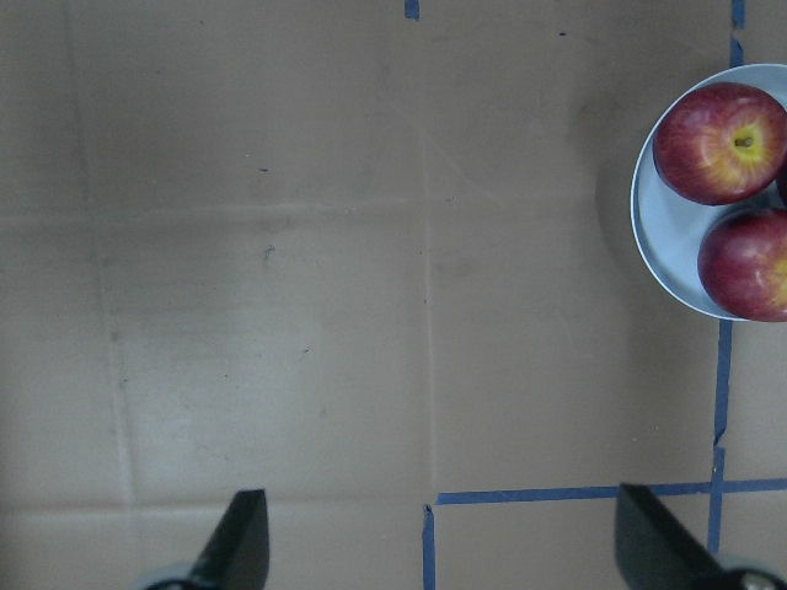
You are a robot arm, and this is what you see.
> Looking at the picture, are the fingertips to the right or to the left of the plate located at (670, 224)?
left
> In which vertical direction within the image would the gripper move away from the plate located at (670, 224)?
down
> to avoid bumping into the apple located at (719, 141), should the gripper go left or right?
left
